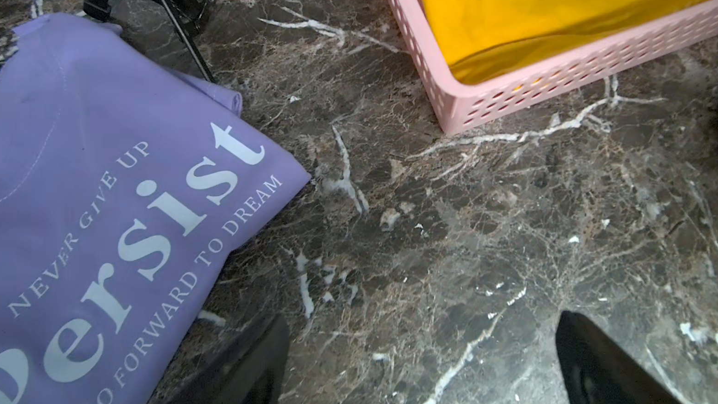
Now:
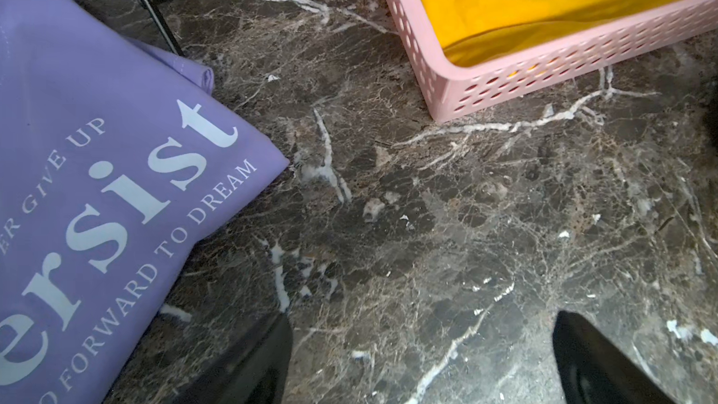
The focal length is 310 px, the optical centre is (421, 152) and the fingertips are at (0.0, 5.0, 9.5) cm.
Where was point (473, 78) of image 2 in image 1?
[479, 94]
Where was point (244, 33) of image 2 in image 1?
[267, 59]
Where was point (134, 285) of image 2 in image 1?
[178, 291]
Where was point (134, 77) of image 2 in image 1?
[173, 103]
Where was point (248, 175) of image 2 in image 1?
[275, 189]
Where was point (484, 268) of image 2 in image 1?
[496, 273]
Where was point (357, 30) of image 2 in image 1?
[370, 51]
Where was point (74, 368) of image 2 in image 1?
[126, 367]
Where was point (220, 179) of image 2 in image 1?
[249, 193]
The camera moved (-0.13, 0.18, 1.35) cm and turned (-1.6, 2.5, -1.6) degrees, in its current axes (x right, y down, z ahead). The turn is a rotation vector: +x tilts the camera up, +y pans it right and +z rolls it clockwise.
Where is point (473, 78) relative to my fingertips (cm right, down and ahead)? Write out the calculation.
In image 1: (479, 94)
Lens distortion: small, but non-square pixels can throw off triangulation
Estimated depth ~ 16.6 cm
Right of the camera ~ 2.8 cm
Down from the camera ~ -3.7 cm
Offset = (right, down, depth) - fingertips = (2.8, -3.7, 16.6) - (0.0, 5.0, 9.5) = (2.8, -8.7, 7.1) cm
Between the fingers? no
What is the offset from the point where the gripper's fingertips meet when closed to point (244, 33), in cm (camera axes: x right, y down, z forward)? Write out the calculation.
In image 1: (267, 59)
Lens distortion: small, but non-square pixels can throw off triangulation
Estimated depth ~ 24.7 cm
Right of the camera ~ -14.1 cm
Down from the camera ~ -8.8 cm
Offset = (right, down, depth) - fingertips = (-14.1, -8.8, 24.7) - (0.0, 5.0, 9.5) = (-14.1, -13.8, 15.2) cm
Between the fingers? no
